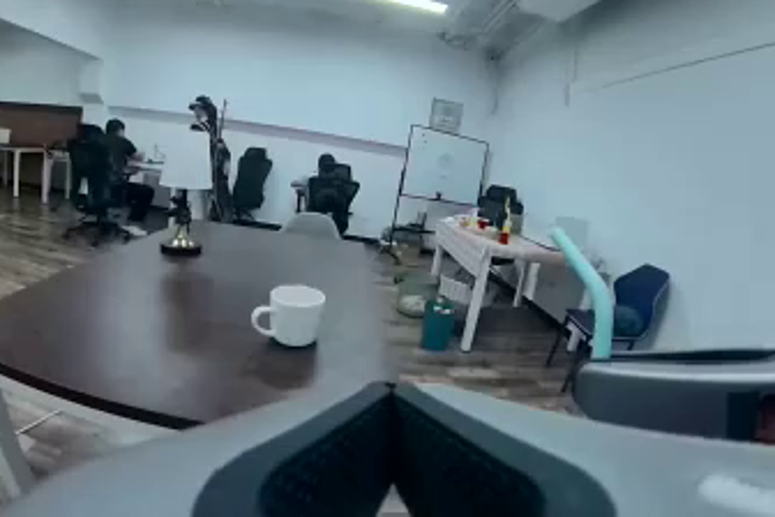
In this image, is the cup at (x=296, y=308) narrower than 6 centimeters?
Nope

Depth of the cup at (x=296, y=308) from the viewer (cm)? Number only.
57.1

